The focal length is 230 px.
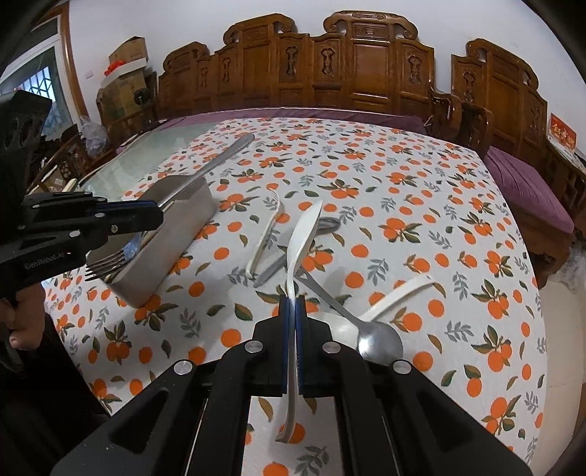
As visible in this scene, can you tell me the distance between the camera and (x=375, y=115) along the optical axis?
0.948 metres

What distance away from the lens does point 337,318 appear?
0.677 ft

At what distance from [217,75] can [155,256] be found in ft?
5.282

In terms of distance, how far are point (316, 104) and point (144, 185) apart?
106.3 cm

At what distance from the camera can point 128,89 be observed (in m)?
1.191

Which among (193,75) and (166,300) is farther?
(193,75)

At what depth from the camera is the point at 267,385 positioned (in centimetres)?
6.5

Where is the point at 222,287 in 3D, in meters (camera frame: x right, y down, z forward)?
(-0.079, 0.046, 0.245)

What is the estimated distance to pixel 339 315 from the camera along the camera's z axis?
0.696 ft

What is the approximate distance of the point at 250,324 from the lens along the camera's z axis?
0.212 meters

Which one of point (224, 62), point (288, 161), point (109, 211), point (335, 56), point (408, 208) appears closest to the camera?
point (109, 211)

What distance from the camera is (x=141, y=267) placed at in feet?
0.722

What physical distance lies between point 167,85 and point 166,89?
0.039 m

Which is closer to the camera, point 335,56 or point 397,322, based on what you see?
point 397,322

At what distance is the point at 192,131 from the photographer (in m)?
0.699

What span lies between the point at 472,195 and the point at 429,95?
926 mm

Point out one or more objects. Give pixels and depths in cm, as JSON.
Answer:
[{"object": "white spoon", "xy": [302, 234], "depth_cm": 14.8}, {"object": "counter", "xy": [402, 175], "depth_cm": 36.8}]

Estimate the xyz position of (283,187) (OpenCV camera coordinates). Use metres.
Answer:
(-0.014, -0.098, 0.363)
